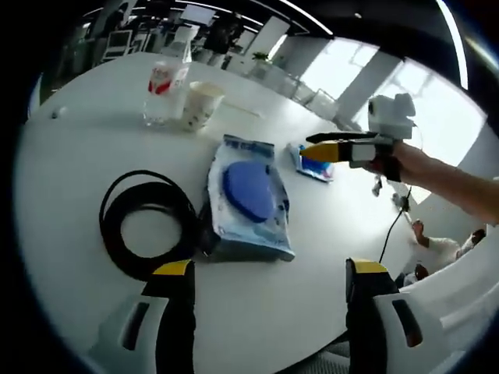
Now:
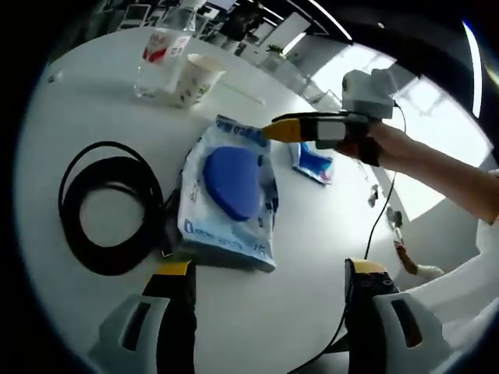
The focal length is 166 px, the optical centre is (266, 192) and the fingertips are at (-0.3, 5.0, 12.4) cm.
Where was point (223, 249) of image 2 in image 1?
[252, 245]
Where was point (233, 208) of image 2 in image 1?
[252, 212]
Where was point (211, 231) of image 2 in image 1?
[239, 232]
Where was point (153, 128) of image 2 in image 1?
[171, 153]
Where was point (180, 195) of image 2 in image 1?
[210, 207]
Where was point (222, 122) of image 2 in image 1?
[229, 141]
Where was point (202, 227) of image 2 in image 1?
[232, 230]
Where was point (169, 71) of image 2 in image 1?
[175, 100]
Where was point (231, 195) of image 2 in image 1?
[250, 202]
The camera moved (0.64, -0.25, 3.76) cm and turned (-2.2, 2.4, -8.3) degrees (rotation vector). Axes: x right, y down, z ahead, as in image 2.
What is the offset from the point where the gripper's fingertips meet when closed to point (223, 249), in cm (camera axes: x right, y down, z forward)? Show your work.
Same point in image 1: (252, 245)
Lens distortion: too large to triangulate
Depth by eye: about 12.6 cm
Right of the camera: about -3.4 cm
Down from the camera: about 4.7 cm
From the fingertips = (right, down, depth) - fingertips = (-3.4, 4.7, 12.6) - (-0.3, 5.0, 12.4) = (-3.1, -0.3, 0.2) cm
Between the fingers? maybe
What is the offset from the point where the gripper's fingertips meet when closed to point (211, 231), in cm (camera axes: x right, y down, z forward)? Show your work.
Same point in image 1: (239, 232)
Lens distortion: too large to triangulate
Depth by eye: about 14.0 cm
Right of the camera: about -4.9 cm
Down from the camera: about 3.5 cm
From the fingertips = (right, down, depth) - fingertips = (-4.9, 3.5, 14.0) - (-0.3, 5.0, 12.4) = (-4.6, -1.5, 1.6) cm
Between the fingers? no
